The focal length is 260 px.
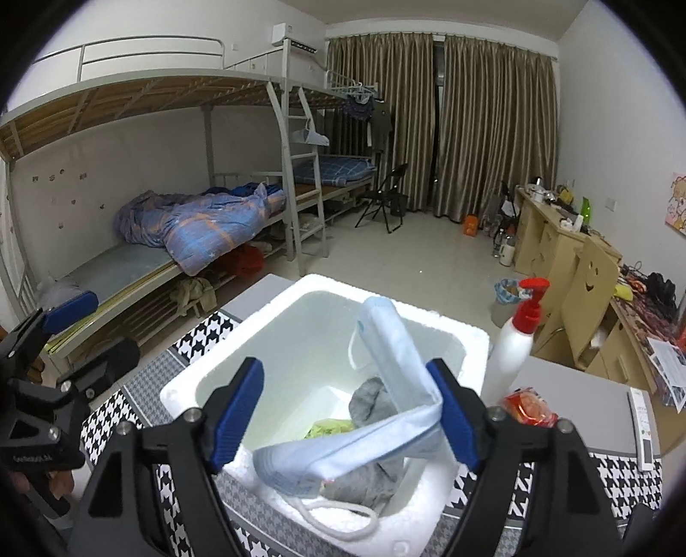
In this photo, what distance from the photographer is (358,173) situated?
304.1 centimetres

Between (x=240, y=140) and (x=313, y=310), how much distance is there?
2832 millimetres

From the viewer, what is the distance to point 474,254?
2.429 m

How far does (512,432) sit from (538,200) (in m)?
2.627

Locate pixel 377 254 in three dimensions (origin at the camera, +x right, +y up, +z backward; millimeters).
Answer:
(302, 341, -2346)

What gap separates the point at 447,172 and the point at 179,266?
10.656 ft

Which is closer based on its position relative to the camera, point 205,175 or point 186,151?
point 186,151

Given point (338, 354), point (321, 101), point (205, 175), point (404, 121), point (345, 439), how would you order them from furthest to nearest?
point (404, 121), point (321, 101), point (205, 175), point (338, 354), point (345, 439)

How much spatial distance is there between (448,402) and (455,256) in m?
2.526

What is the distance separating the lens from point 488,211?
2.745m

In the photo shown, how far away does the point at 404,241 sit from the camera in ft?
8.559

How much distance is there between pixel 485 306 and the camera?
1.720 meters

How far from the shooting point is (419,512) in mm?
83

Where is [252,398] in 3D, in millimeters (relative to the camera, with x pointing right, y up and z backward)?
(-37, -43, -96)

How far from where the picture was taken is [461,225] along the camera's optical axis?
10.461ft

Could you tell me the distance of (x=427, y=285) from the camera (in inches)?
75.98

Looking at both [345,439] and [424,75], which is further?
[424,75]
